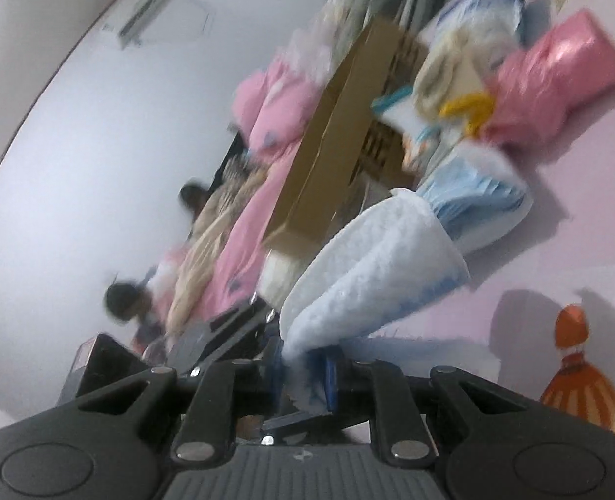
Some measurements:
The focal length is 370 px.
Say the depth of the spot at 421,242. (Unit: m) 0.107 m
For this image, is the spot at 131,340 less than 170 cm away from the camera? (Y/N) N
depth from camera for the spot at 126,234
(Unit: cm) 235.3 cm
